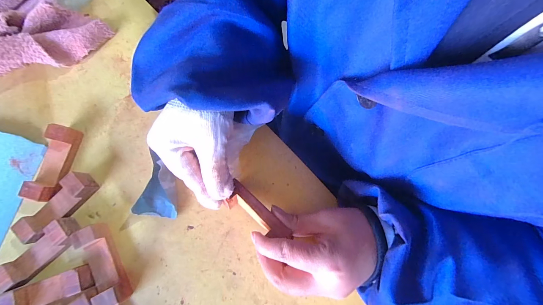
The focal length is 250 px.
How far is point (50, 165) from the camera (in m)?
0.248
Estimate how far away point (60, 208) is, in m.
0.240
